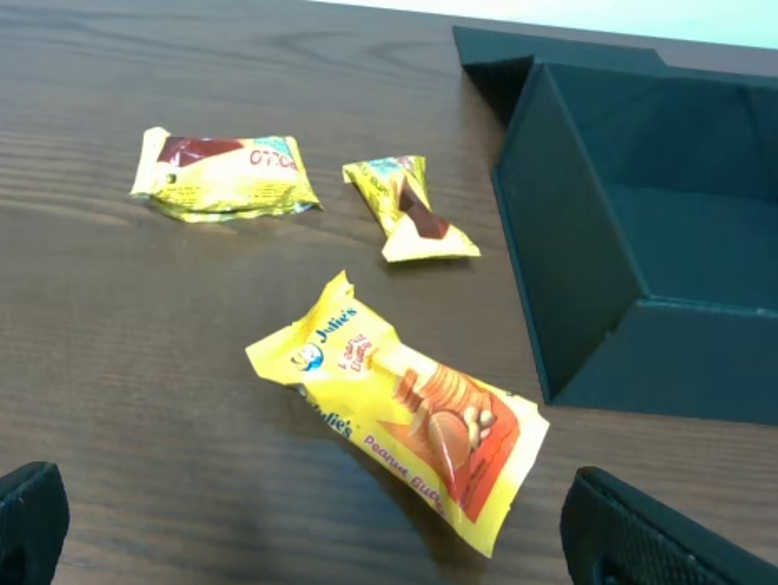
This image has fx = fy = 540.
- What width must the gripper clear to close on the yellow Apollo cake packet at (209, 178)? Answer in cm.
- My estimate is 4.6 cm.
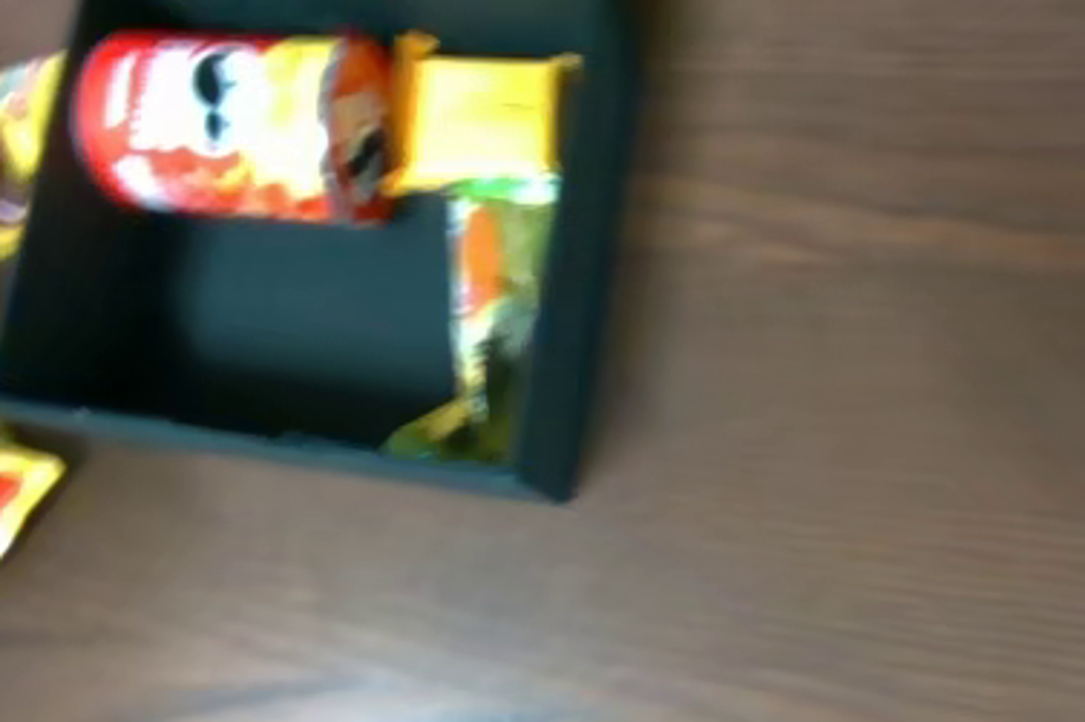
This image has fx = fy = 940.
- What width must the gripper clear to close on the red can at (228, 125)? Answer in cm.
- My estimate is 6.3 cm.
